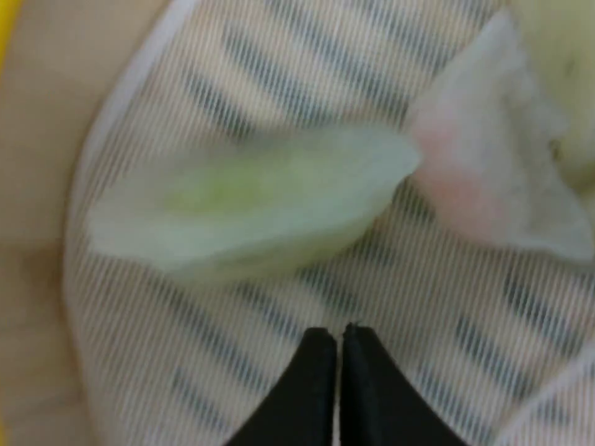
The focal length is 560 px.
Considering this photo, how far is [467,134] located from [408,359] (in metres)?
0.046

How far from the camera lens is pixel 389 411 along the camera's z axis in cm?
8.1

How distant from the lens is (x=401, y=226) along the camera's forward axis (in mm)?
113

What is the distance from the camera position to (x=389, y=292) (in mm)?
113

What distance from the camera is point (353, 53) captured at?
0.113 m

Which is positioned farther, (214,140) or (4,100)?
(214,140)

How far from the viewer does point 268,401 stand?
0.085 m

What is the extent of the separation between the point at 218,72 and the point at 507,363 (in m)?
0.083

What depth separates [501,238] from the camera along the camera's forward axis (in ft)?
0.349

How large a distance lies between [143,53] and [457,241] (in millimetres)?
76

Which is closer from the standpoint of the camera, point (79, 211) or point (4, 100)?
point (4, 100)

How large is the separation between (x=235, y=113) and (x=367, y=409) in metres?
0.066

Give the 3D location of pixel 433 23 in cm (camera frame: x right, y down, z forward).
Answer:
(2.7, -4.0, 11.1)

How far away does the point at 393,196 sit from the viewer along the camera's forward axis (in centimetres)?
11.1

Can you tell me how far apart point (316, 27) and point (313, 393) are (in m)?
0.072

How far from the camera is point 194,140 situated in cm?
11.9

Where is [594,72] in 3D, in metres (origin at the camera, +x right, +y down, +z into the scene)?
(0.054, -0.027, 0.099)

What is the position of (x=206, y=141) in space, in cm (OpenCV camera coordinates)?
(-1.9, -1.7, 11.9)

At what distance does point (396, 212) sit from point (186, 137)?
47 millimetres

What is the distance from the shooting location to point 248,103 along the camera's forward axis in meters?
0.117

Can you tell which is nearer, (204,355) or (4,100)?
(4,100)
